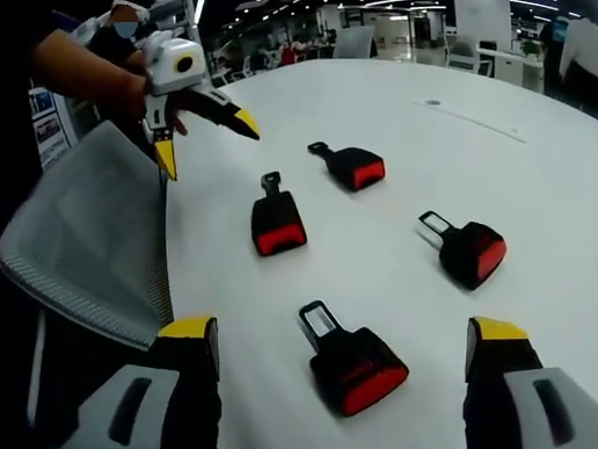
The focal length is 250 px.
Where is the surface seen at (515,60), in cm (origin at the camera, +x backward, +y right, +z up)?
(-155.2, 254.5, 200.1)

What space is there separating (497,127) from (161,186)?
693 millimetres

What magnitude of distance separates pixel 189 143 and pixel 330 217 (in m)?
0.552

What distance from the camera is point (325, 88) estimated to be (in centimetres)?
71.9

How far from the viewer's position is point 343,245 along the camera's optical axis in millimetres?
226

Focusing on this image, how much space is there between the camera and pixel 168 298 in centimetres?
24.3

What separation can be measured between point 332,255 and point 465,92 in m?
0.660

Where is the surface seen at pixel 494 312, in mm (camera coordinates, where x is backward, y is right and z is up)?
(-133, 145, -70)

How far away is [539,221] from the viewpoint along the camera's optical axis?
0.169 m

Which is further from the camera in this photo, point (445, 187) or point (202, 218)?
point (202, 218)

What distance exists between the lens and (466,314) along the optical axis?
142 millimetres

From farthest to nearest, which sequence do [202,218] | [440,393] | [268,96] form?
[268,96]
[202,218]
[440,393]

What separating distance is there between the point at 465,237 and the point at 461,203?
0.078m

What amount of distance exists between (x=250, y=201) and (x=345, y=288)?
0.182 metres

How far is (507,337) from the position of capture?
0.210 ft

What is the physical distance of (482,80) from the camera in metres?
0.608

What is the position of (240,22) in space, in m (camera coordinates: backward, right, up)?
(-4.471, -1.689, 4.972)

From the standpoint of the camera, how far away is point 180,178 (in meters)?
0.448

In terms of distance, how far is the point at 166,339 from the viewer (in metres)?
0.082

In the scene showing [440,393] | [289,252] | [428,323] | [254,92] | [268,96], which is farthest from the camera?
[254,92]

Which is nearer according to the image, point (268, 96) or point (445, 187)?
point (445, 187)

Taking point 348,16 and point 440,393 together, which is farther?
point 348,16

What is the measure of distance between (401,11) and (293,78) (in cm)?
559.6
